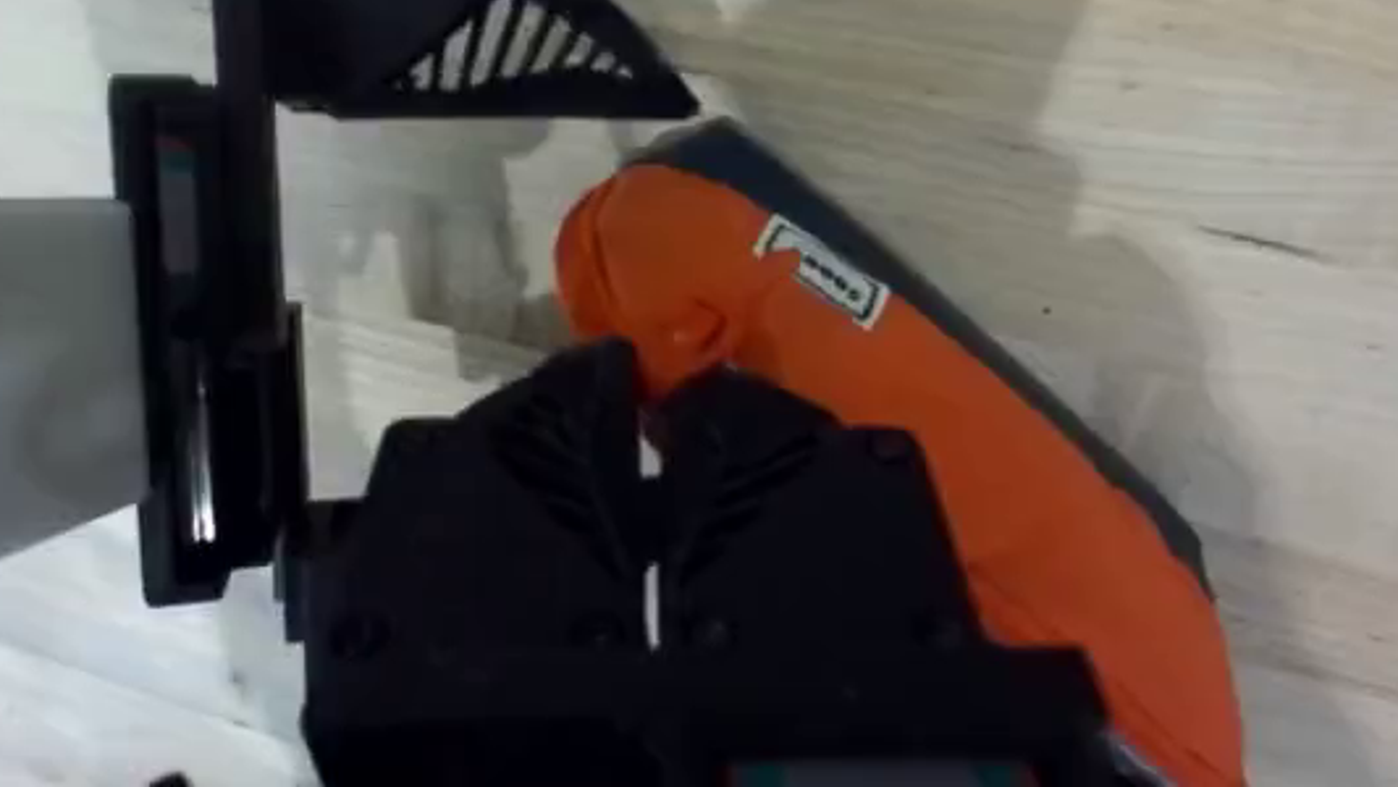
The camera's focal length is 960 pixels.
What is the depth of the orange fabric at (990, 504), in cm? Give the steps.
Actual size ≈ 20.1 cm
Opposite edges: (582, 202), (1232, 683)
Size in pixels = sqrt((1232 - 582)^2 + (683 - 202)^2) = 809 px
Depth = focal length * actual size / size in pixels = 960 * 20.1 / 809 = 23.9 cm
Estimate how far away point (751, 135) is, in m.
0.289
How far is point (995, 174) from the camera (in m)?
0.276
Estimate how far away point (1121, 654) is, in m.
0.225
